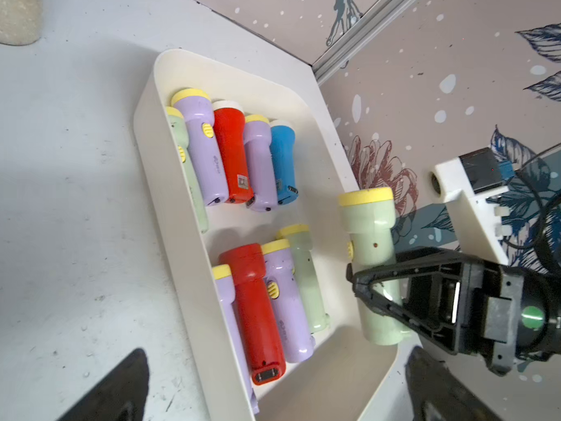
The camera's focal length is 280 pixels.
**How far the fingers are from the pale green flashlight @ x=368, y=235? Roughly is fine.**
approx 15 centimetres

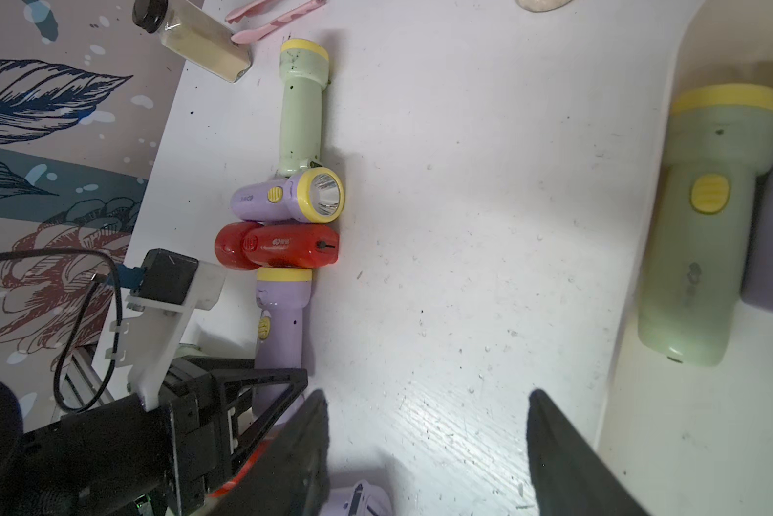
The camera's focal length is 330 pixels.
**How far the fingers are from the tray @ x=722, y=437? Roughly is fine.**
approx 17 centimetres

